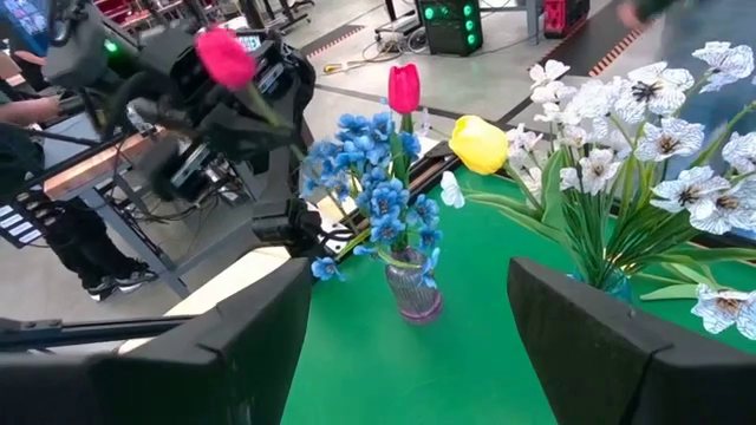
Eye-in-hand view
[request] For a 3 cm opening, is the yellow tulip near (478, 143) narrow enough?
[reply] no
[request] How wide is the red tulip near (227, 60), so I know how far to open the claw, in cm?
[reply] Maybe 3.2 cm.
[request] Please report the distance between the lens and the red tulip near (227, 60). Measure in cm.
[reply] 29.4 cm or so.
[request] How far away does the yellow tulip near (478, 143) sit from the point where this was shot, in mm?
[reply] 278 mm, roughly.
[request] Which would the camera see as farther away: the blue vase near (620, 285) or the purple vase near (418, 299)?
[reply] The farther one is the purple vase.
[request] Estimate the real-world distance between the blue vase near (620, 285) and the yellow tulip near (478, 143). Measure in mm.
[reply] 218 mm or so.
